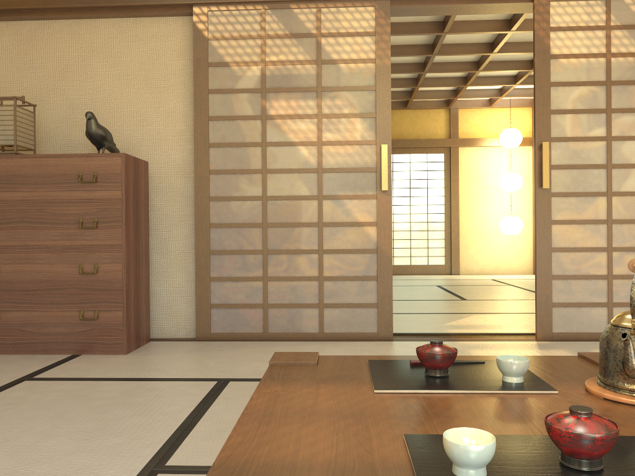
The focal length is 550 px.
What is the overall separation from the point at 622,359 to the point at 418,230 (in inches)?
337

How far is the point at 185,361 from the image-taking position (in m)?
3.06

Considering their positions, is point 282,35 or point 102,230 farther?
point 282,35

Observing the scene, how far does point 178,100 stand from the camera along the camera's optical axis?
381cm

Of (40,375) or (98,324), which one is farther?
(98,324)

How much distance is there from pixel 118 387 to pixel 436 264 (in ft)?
25.2

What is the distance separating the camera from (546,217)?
359 centimetres

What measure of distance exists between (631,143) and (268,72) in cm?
242

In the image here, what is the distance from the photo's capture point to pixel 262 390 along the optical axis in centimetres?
124

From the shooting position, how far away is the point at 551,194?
3.59 metres

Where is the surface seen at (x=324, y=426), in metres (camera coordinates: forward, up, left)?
(1.01, -0.34, -0.01)

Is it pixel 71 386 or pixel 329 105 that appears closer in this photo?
pixel 71 386

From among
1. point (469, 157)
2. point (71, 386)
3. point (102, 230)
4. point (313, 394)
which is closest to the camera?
point (313, 394)

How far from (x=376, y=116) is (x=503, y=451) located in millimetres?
3000

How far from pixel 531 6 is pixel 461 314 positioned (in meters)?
2.47

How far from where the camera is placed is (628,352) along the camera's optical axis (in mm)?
1093

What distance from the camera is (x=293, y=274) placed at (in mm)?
3678

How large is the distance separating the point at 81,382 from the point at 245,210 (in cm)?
152

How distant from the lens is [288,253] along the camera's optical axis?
3673mm

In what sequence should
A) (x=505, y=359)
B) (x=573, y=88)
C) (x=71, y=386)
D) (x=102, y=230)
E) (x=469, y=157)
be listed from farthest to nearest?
(x=469, y=157)
(x=573, y=88)
(x=102, y=230)
(x=71, y=386)
(x=505, y=359)

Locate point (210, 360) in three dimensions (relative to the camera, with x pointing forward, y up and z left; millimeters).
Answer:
(3072, -684, 597)

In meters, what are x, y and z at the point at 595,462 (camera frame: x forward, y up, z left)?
(0.79, -0.32, -0.40)

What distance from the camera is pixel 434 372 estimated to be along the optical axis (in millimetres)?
1319
